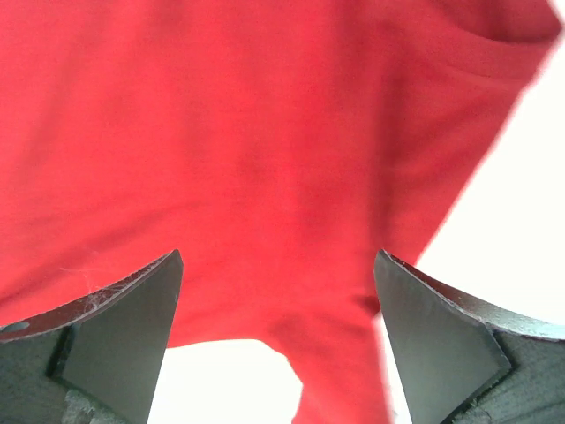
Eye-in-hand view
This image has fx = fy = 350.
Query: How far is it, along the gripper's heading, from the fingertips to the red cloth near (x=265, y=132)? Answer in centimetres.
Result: 11.5 cm
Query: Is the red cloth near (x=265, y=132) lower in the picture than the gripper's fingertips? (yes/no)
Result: no
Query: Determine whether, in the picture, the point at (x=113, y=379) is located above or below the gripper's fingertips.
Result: below
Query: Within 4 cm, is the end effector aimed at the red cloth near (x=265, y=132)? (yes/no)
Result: yes
